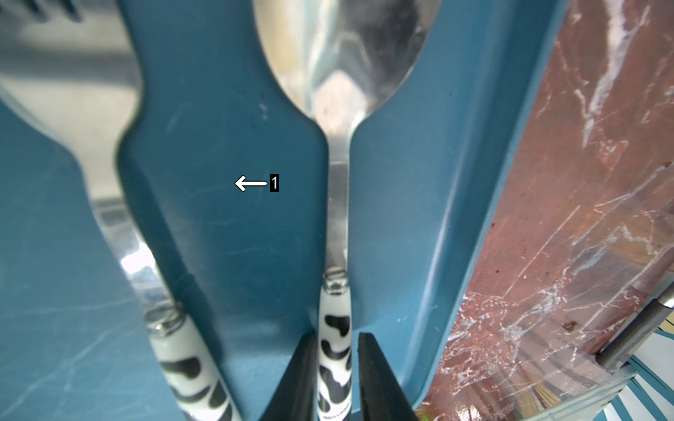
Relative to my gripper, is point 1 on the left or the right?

left

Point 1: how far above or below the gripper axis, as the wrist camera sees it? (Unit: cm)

up by 6.7 centimeters

